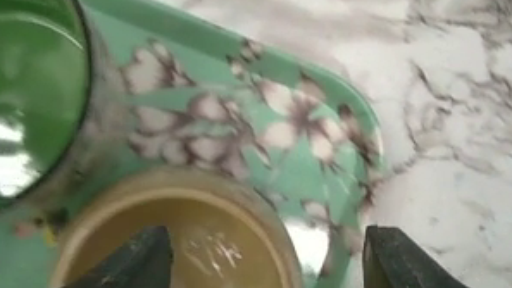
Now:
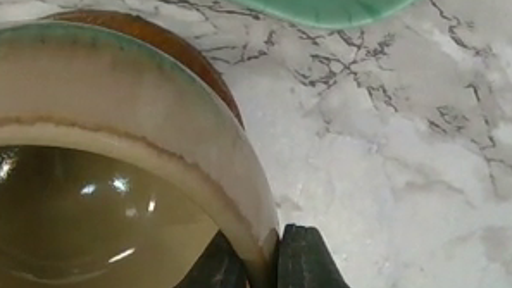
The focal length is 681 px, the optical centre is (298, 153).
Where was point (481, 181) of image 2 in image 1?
out of view
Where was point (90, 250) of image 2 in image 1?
out of view
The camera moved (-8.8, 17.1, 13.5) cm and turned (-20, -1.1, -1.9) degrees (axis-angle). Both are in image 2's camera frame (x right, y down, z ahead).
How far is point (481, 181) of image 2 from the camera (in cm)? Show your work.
Match in image 1: out of view, so can't triangulate
Depth by eye ~ 27.1 cm
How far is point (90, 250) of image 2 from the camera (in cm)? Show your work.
Match in image 1: out of view, so can't triangulate
Depth by eye ~ 17.8 cm
